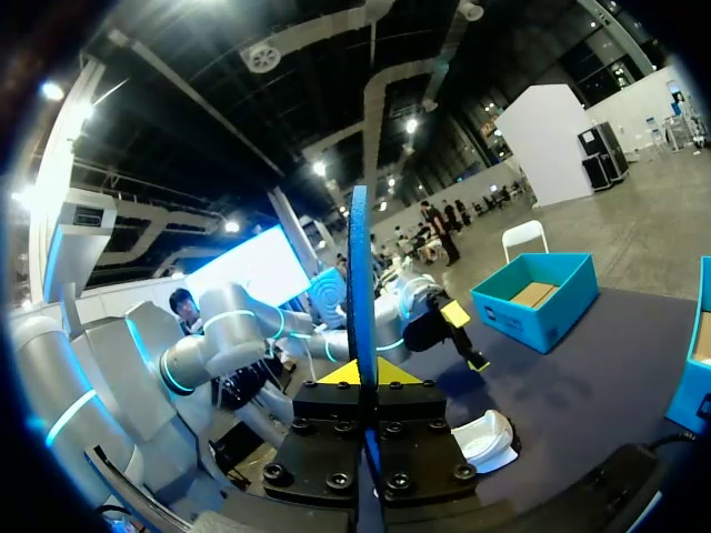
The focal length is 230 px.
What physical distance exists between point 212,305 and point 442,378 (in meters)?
0.660

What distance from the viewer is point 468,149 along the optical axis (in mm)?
6569

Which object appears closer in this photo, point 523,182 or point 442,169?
point 523,182

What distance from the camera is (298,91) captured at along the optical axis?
413.2 cm

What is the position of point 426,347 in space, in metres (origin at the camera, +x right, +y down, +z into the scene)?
(0.102, 0.136, 0.409)

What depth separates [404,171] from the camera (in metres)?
7.335

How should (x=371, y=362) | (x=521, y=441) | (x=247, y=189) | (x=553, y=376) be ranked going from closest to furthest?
1. (x=371, y=362)
2. (x=521, y=441)
3. (x=553, y=376)
4. (x=247, y=189)

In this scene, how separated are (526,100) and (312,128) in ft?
18.393

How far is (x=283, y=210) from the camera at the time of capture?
6.372 metres

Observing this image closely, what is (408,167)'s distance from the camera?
732.1cm

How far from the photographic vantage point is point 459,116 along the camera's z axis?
616.5cm

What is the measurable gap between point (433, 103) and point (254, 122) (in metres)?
5.191

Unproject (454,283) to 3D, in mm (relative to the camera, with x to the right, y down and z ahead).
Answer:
(1404, 177, 3741)

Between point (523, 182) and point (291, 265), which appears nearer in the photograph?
point (291, 265)

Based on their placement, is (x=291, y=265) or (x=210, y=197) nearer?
(x=291, y=265)

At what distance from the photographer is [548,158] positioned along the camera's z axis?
376.7 centimetres

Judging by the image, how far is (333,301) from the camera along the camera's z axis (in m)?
3.343

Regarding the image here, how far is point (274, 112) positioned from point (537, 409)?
6.514 metres

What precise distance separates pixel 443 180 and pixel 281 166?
5352 mm

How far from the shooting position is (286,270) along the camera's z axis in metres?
1.938

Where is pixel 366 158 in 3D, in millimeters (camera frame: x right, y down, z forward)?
(-159, -3699, 6893)

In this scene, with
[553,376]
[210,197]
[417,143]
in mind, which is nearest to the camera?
[553,376]

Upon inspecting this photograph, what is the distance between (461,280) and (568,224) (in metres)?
2.141
